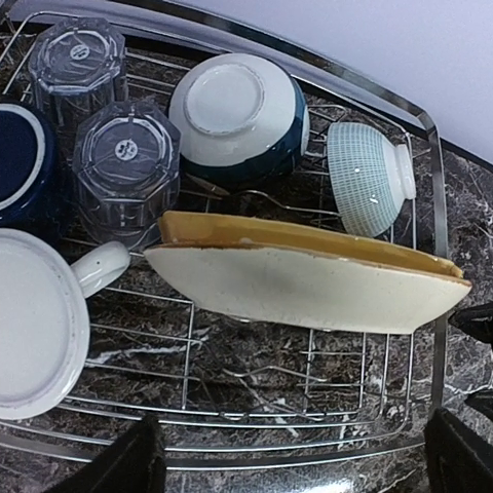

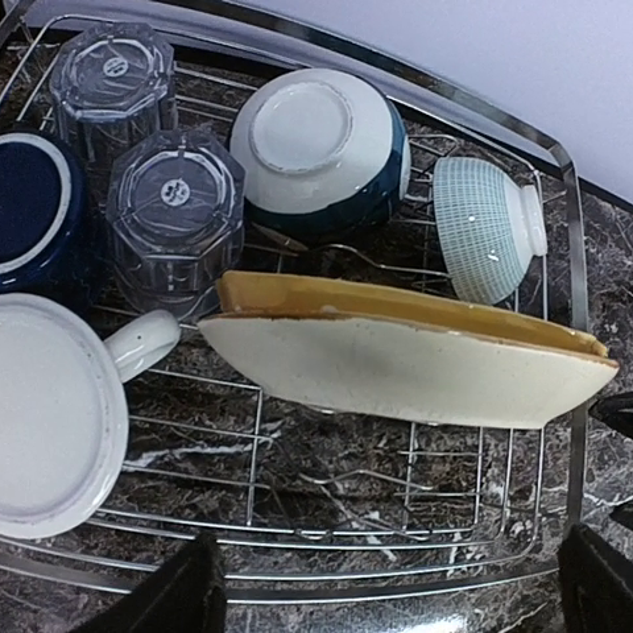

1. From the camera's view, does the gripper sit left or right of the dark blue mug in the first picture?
Right.
